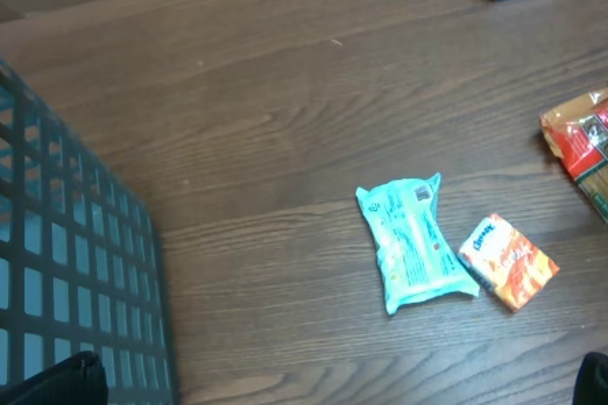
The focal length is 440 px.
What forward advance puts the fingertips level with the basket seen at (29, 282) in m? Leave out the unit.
0.125
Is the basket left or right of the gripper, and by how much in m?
left 0.162
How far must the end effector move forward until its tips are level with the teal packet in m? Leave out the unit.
0.262
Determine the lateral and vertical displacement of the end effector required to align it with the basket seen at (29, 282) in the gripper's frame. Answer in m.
left 0.162, then down 0.061
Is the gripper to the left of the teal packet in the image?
Yes.
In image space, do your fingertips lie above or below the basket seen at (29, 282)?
Below.
